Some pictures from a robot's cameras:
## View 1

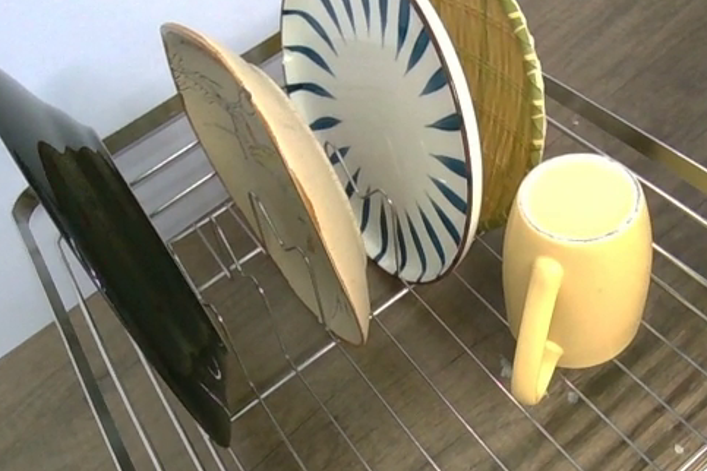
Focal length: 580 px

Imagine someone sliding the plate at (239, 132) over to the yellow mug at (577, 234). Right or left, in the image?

Right.

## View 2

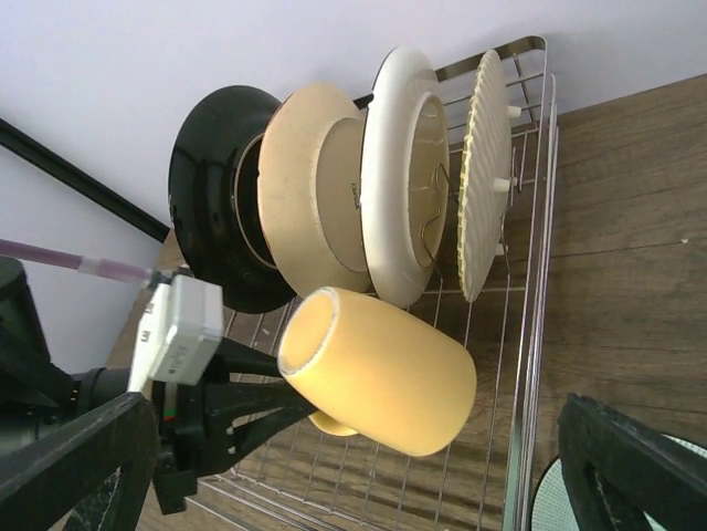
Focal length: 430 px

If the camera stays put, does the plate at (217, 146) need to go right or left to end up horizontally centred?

Right.

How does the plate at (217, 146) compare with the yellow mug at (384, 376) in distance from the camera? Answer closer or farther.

Farther.

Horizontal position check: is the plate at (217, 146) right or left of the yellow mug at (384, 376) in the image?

Left.

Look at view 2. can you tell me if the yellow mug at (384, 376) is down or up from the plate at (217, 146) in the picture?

Down.

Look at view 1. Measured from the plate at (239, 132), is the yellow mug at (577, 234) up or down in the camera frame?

Down.

